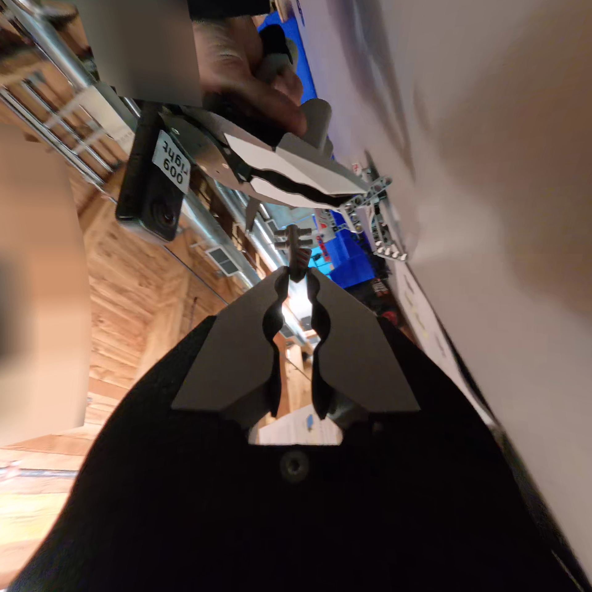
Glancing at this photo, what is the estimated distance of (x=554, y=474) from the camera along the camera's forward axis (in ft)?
0.404

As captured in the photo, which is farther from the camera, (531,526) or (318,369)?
(318,369)

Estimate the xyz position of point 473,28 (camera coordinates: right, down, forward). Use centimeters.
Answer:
(5.5, -8.3, 7.7)

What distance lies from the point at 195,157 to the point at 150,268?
398.8cm

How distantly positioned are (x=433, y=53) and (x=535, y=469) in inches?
8.52

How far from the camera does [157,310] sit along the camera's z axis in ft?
11.362

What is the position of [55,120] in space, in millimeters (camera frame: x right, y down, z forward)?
(-2632, -1923, 2720)

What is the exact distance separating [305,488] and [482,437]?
0.044 metres

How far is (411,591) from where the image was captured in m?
0.037

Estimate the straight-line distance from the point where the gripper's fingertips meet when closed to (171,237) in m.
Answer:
0.125

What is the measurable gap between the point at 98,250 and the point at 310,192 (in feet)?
11.946

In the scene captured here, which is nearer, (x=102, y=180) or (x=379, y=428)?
(x=379, y=428)

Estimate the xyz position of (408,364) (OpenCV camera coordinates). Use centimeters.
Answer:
(3.5, 2.1, 7.7)

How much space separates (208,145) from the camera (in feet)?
0.605

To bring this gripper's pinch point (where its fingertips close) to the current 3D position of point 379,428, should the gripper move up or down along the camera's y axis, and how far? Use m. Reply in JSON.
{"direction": "down", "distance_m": 0.047}

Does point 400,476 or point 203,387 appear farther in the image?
point 203,387

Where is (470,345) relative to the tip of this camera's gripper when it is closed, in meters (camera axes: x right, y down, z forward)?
(0.120, 0.049, 0.018)

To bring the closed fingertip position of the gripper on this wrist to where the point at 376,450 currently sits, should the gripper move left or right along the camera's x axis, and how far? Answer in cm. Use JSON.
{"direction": "right", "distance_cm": 1.7}

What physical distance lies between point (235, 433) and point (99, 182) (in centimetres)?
397.8

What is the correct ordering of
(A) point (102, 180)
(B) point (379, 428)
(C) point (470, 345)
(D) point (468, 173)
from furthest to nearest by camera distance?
(A) point (102, 180) > (C) point (470, 345) > (D) point (468, 173) > (B) point (379, 428)

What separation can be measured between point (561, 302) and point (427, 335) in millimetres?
217

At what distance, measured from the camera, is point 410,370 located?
7.5 centimetres

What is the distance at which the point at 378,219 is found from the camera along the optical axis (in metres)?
0.258

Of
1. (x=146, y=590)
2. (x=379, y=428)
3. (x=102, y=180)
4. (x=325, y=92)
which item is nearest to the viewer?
(x=146, y=590)

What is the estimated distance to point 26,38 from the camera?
7.914 feet

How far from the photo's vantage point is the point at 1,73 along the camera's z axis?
217.2cm

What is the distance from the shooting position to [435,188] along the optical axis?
140mm
